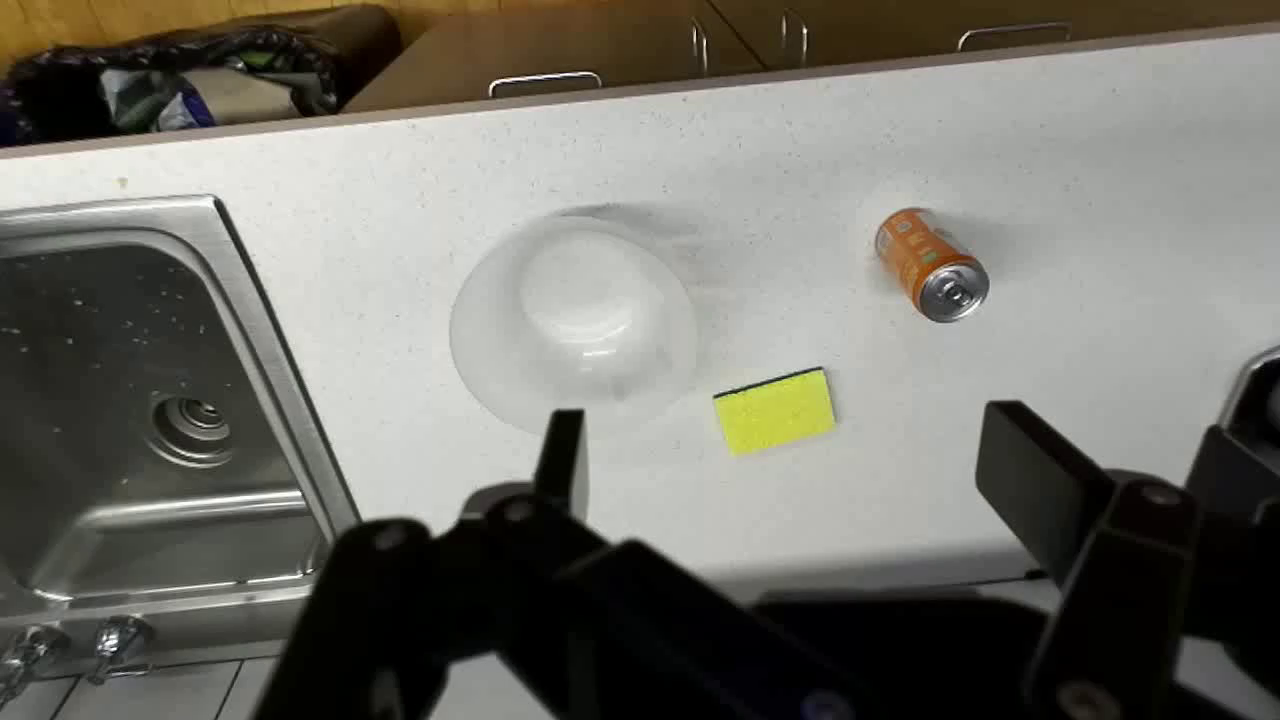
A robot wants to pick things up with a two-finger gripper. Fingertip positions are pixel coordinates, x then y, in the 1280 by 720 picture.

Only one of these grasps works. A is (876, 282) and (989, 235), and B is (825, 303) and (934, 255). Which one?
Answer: A

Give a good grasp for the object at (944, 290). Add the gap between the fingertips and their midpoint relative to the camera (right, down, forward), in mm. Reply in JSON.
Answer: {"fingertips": [[898, 307], [980, 243]], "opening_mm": 76, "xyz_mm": [230, -68, 574]}

